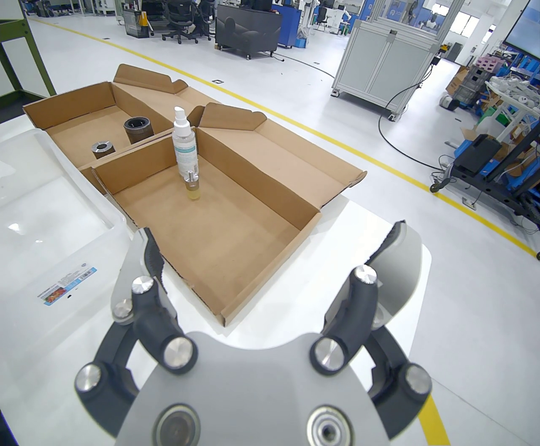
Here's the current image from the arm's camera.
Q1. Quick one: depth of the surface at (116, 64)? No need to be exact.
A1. about 235 centimetres

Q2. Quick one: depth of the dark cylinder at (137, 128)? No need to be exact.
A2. about 40 centimetres

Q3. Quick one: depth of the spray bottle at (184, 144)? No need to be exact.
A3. about 36 centimetres

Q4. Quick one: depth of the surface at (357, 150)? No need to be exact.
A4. about 184 centimetres

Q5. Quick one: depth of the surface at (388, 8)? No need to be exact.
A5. about 202 centimetres

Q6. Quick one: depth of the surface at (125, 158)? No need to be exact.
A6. about 36 centimetres

